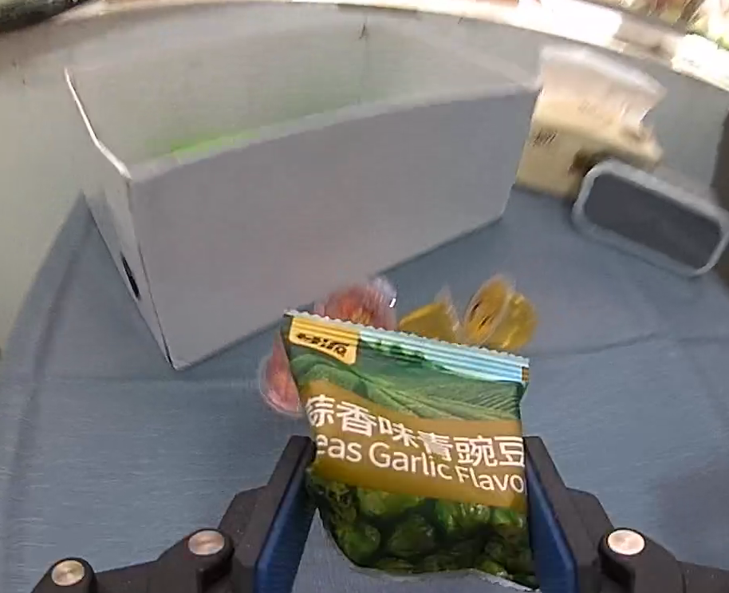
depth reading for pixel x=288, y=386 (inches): 10
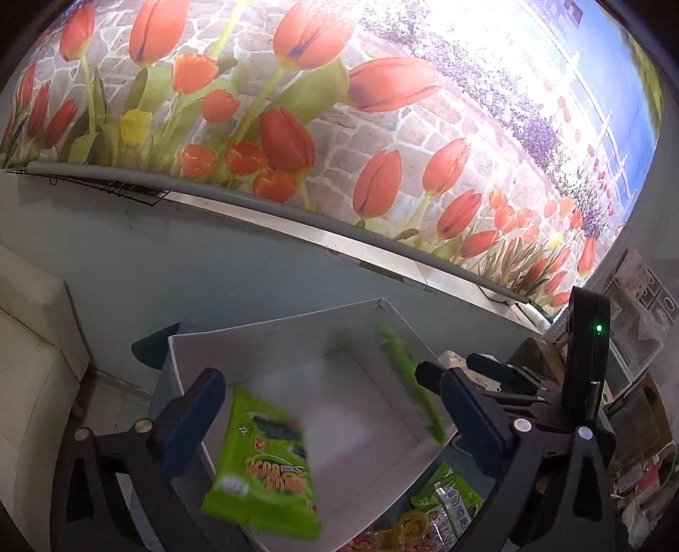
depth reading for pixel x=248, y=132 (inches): 10
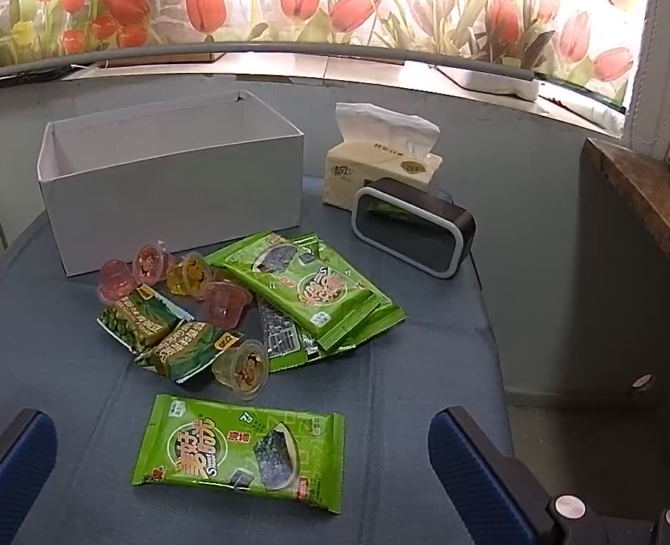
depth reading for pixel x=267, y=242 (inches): 17
